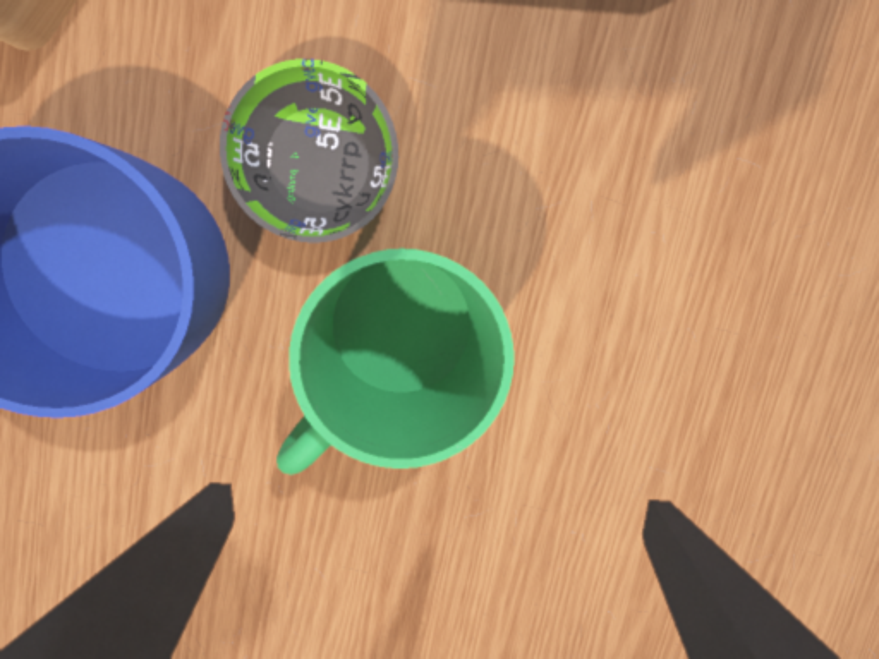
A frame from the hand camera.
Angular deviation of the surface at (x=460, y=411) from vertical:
1°
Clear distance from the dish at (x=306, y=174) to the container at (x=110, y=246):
1.5 centimetres
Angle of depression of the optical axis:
79°
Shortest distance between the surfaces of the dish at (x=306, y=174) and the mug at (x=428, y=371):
1.0 centimetres
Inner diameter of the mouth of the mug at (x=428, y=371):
6.6 centimetres
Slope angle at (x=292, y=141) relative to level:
0°
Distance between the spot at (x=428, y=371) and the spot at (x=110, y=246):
14.4 centimetres
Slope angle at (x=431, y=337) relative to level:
0°
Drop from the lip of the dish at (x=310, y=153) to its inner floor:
2.2 centimetres
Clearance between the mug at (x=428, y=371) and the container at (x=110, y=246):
3.8 centimetres
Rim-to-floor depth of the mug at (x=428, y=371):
7.1 centimetres
